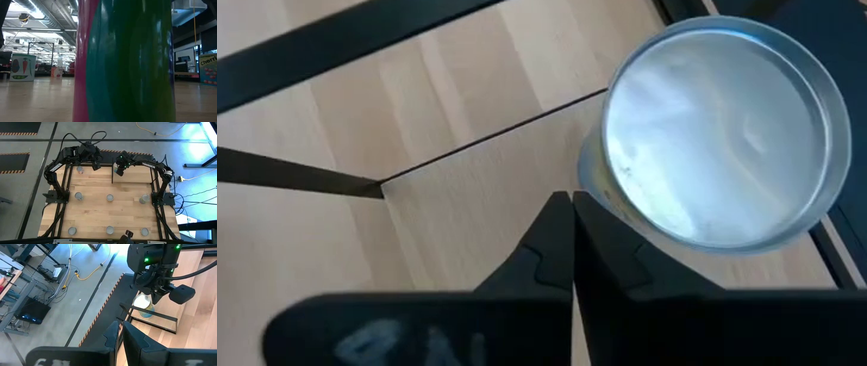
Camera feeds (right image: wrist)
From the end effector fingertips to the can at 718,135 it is 52 millimeters.
